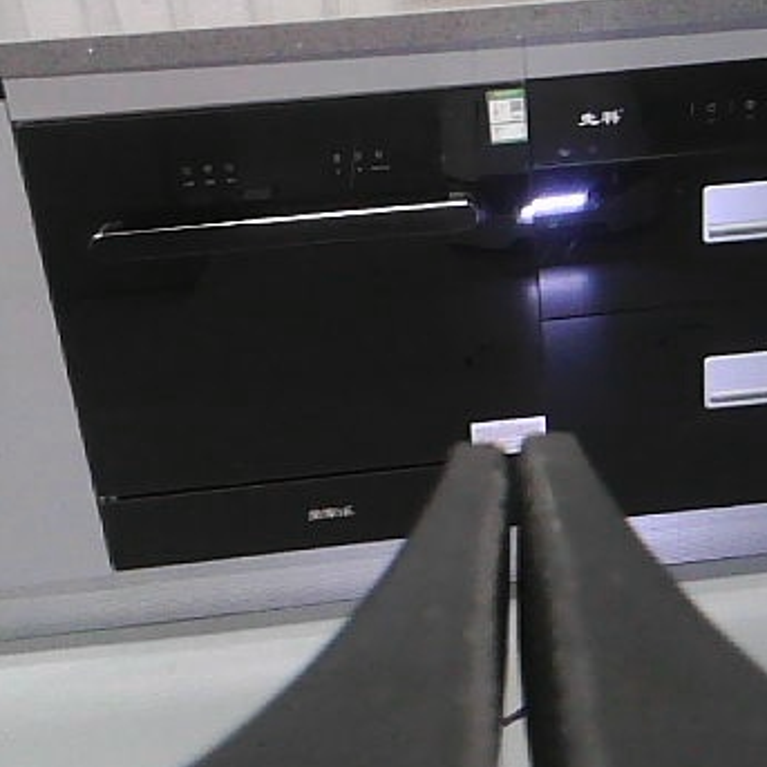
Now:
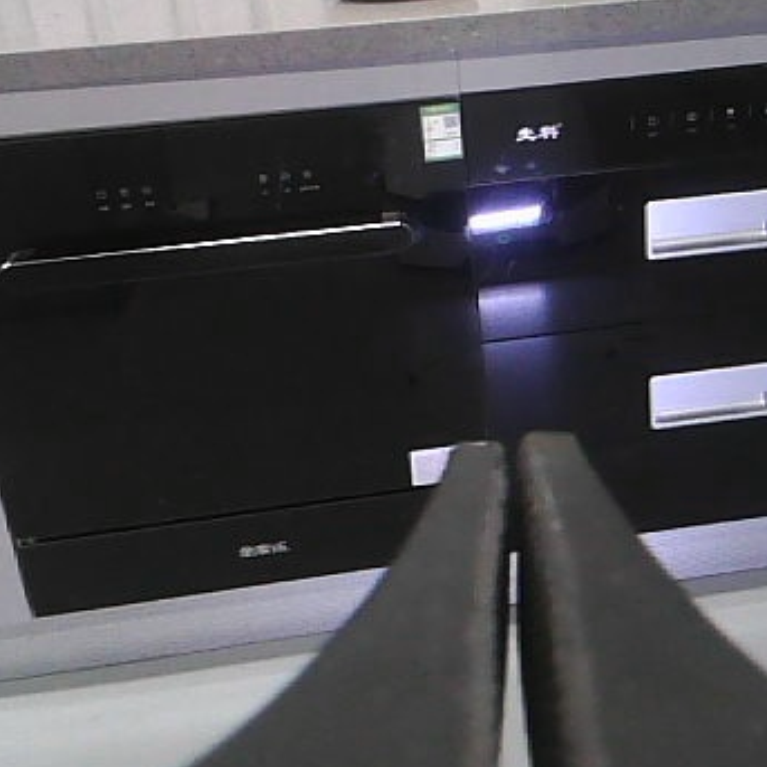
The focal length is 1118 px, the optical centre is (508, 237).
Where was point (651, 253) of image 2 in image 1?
[708, 236]
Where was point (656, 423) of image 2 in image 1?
[710, 403]
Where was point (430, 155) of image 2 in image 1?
[496, 138]
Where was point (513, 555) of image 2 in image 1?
on the gripper
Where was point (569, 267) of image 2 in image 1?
[626, 249]
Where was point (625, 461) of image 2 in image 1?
[679, 440]
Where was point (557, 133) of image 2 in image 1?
[618, 118]
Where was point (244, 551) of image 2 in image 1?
[313, 514]
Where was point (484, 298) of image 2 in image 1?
[544, 278]
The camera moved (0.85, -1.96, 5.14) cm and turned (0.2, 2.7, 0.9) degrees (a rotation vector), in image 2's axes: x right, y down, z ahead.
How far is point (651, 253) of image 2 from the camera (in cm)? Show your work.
In image 1: (708, 236)
Lens distortion: small
Corrected for the turn = (708, 236) rotated by (-0.2, -2.7, -0.9) degrees = (654, 237)
Shift in y = 237 - 253 = -16 px
Pixels from centre = 237 - 237 = 0 px
Depth = (focal length · move down - pixels from centre · move ahead) / shift = (1118 · (-1.96) - 0 · 5.14) / (-16) = (-2191.28 - 0) / (-16) = -2191.28 / (-16) = 137.0 cm
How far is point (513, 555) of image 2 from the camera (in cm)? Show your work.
In image 1: it moves with the camera, so can't triangulate
Estimated depth ≈ 10.3 cm
